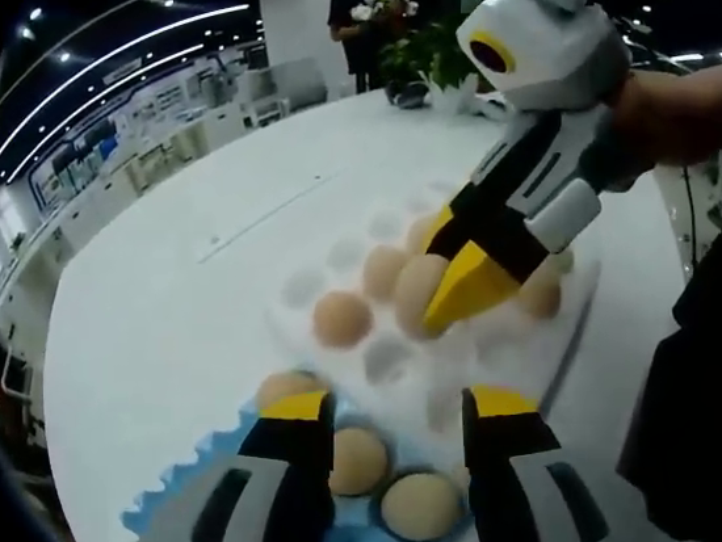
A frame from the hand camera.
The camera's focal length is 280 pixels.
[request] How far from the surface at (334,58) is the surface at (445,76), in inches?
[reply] 90.7 inches
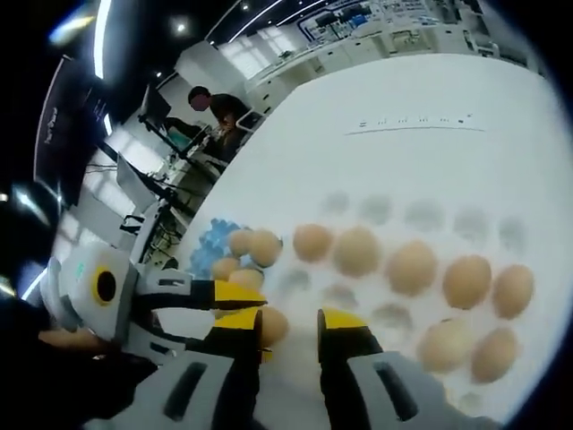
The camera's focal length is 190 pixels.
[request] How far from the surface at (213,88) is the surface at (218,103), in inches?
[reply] 94.5 inches
